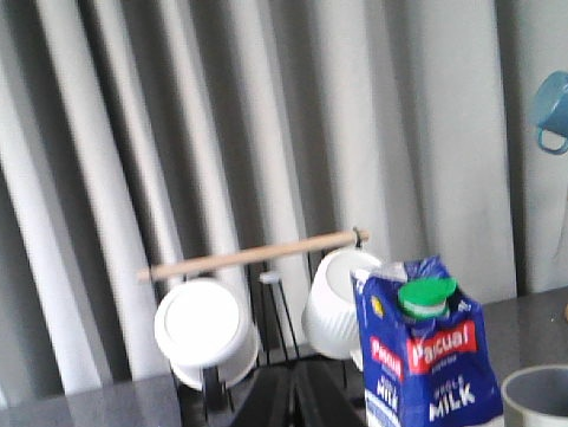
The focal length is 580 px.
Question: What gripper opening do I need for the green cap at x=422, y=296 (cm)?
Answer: roughly 2.8 cm

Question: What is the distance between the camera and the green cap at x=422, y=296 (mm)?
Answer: roughly 343 mm

